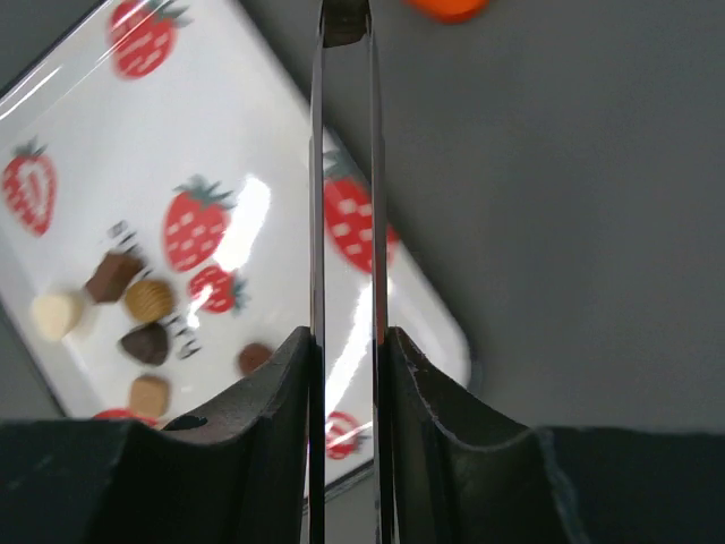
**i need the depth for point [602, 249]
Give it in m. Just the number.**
0.253

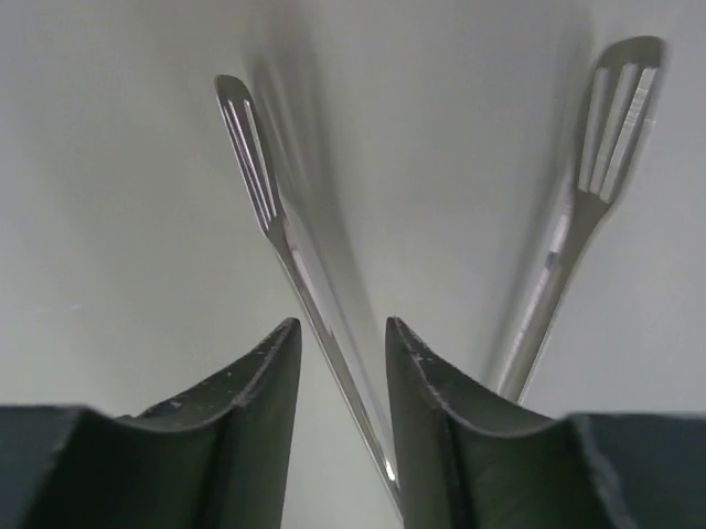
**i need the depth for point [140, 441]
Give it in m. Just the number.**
0.040

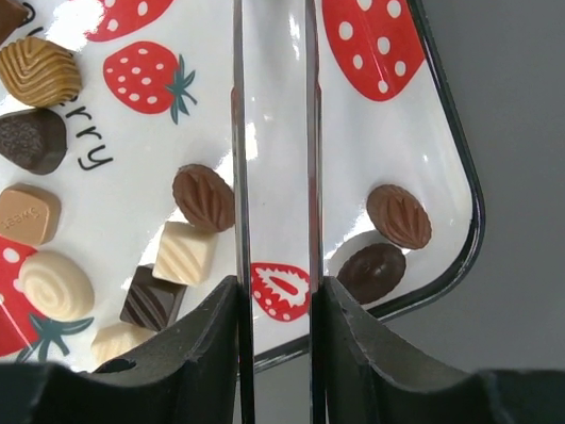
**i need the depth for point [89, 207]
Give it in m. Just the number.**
0.206

